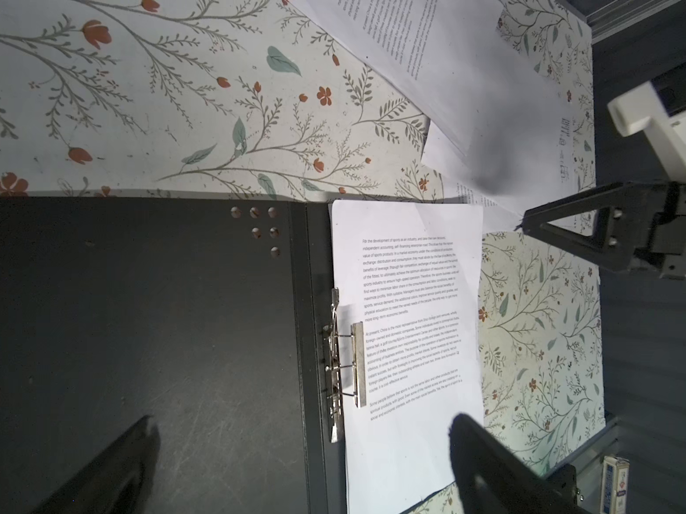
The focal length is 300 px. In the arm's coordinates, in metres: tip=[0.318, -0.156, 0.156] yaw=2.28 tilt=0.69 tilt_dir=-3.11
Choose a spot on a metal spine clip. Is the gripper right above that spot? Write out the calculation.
Metal spine clip: at (357, 330)
Where the gripper would land: (212, 348)
Error right in the picture ~ 0.116 m
Error up in the picture ~ 0.007 m
Picture right, in the arm's axes = (cos(yaw), sin(yaw)) = (cos(2.28), sin(2.28)) = (-0.651, 0.759)
Picture up, in the arm's axes = (-sin(yaw), cos(yaw)) = (-0.759, -0.651)
Move = error right * picture right + error up * picture up = 0.116 * (-0.651, 0.759) + 0.007 * (-0.759, -0.651) = (-0.081, 0.083) m
Goal = tip + move = (0.318, -0.156) + (-0.081, 0.083) = (0.237, -0.073) m
Length of the move = sqrt((-0.081)**2 + 0.083**2) = 0.116 m
Lined up (within 0.02 m)? 0.116 >= 0.02, so no
